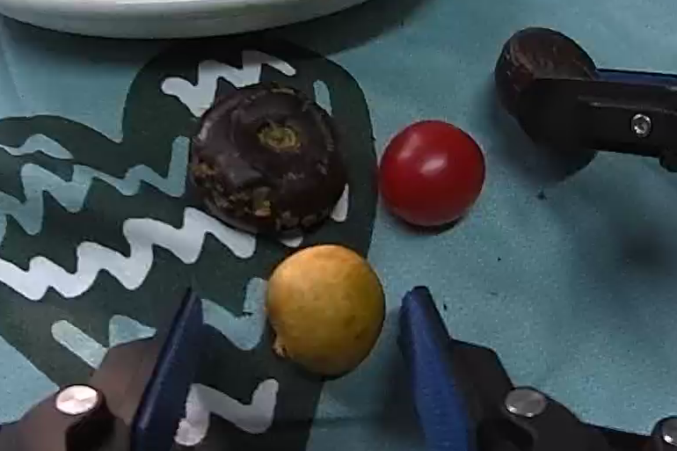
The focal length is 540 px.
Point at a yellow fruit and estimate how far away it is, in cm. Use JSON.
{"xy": [324, 309], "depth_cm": 11.0}
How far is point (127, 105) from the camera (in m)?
0.16
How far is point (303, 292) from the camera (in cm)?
11.1
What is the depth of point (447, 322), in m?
0.13
